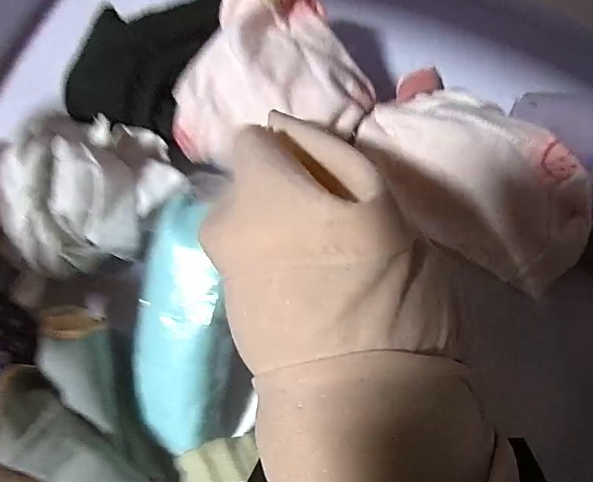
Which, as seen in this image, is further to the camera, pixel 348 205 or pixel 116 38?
pixel 116 38

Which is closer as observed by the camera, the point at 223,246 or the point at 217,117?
the point at 223,246

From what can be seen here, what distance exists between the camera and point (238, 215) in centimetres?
9.2

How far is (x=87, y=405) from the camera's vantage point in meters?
0.173

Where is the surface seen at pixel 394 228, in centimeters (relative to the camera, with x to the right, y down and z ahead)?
(1.8, -0.2, 8.5)

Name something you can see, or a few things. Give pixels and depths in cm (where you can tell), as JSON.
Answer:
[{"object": "pale green knit", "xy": [220, 468], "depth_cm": 15.5}, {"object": "pink garment", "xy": [475, 177]}, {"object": "white garment", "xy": [56, 199], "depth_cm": 18.7}, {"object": "beige garment", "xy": [355, 326], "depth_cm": 8.3}, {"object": "black garment", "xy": [131, 64], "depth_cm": 20.0}, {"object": "light-blue packet", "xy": [176, 341], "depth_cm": 16.3}]

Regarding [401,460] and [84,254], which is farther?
[84,254]

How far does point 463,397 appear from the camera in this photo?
0.273 feet

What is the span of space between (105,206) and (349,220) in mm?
136

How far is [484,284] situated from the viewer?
7.39 inches

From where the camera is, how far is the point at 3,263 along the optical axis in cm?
19.5

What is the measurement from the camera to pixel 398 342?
83mm

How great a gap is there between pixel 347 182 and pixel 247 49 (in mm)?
106

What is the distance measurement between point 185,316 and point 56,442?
86mm

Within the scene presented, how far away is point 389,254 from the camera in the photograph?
0.084m

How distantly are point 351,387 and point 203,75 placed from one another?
0.145 meters

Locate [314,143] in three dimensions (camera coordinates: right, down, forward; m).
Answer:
(0.003, -0.020, 0.095)

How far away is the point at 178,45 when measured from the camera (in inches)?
7.74
